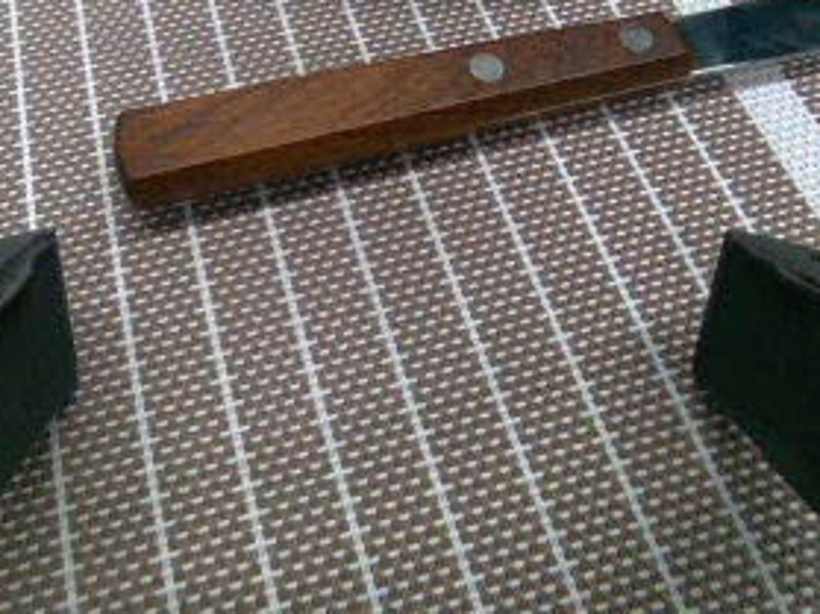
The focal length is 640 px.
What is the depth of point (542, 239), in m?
0.105
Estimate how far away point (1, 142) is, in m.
0.113
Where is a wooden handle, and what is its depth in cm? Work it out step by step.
Position in the image: (224, 139)
Opposite edges: (120, 161), (682, 49)
Apparent span = √((682 - 120)² + (161 - 49)²) = 573 px
Physical span ≈ 9.7 cm
Distance = focal length × physical span / apparent span = 640 × 9.7 / 573 = 10.8 cm
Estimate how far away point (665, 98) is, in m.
0.116
